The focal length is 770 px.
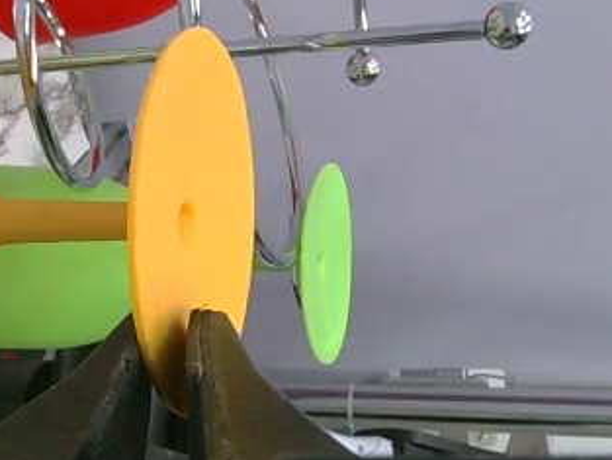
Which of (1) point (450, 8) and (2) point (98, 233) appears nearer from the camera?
(2) point (98, 233)

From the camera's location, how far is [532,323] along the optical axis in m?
0.705

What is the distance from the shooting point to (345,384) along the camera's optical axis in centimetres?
75.5

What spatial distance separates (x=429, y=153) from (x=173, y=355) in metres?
0.516

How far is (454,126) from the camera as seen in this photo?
0.613m

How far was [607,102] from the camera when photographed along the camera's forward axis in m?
0.591

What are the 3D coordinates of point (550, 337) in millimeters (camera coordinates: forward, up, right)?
(711, -95, 214)

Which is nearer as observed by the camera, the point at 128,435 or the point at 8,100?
the point at 128,435

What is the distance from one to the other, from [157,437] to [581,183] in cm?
40.5

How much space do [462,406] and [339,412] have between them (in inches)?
4.46

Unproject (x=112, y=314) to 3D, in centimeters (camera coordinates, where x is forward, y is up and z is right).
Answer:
(29.6, -3.3, -7.7)

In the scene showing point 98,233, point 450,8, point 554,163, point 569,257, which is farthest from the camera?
point 569,257

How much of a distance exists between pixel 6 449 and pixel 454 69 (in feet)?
1.807

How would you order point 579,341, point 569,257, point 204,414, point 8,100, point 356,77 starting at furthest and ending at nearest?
point 579,341
point 569,257
point 8,100
point 356,77
point 204,414

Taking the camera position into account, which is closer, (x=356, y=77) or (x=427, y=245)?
(x=356, y=77)

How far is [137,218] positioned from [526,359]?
65.8 cm

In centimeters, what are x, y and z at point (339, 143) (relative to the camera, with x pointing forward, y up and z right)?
(63.4, 7.0, 2.5)

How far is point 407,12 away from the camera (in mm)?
572

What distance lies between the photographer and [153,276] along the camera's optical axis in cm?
12.6

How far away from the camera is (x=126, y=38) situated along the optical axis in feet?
2.033

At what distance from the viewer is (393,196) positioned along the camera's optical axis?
0.653m

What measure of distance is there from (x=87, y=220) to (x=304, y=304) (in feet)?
0.353

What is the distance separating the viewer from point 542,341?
28.15 inches
